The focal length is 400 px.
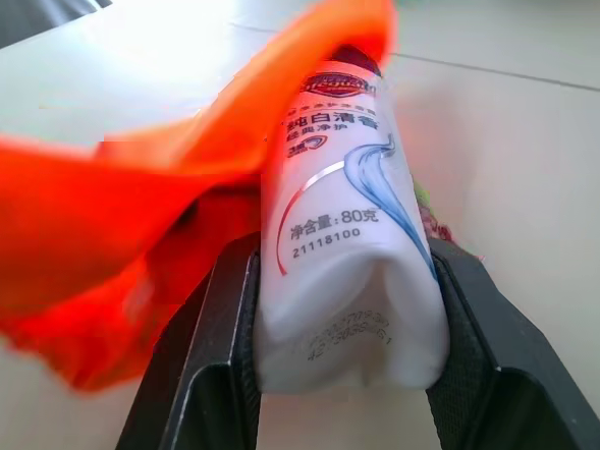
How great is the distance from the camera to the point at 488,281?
0.068 meters

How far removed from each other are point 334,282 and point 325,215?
0.037ft

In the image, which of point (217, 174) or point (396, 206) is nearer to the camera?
point (396, 206)

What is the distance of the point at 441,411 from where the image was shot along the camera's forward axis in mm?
69

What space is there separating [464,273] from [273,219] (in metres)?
0.034

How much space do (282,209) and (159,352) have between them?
31mm

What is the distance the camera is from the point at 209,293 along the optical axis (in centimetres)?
6.6

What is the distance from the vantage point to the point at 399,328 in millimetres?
65

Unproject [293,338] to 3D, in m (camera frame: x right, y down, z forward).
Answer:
(-0.001, 0.018, 0.063)

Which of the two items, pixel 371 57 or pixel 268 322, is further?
pixel 371 57

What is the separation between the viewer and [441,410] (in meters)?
0.069

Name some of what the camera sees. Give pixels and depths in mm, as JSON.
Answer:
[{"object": "white tube", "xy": [346, 255], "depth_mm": 60}]

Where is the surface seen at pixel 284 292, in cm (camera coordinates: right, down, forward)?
(-0.2, 1.1, 6.3)

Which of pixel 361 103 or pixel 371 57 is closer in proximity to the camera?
pixel 361 103

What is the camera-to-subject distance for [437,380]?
6.9 cm

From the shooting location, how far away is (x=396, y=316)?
0.065 m

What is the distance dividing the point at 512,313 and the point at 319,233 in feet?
0.106

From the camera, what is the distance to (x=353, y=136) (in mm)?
80
